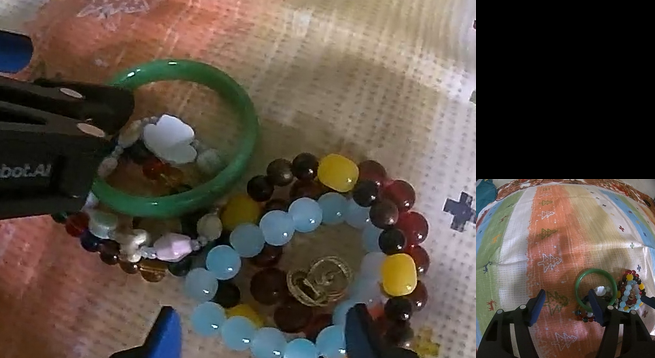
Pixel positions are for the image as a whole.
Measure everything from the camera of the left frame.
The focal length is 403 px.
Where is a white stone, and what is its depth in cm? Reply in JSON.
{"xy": [169, 136], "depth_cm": 14.6}
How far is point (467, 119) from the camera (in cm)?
16.2
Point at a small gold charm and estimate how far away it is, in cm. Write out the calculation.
Location: (323, 281)
Edges: (311, 263), (330, 304)
Apparent span = sqrt((330 - 311)**2 + (304 - 263)**2) = 45 px
Physical span ~ 1.6 cm
Depth = focal length * physical span / apparent span = 403 * 1.6 / 45 = 14.3 cm
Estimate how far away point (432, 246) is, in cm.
14.8
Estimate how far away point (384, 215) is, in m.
0.135
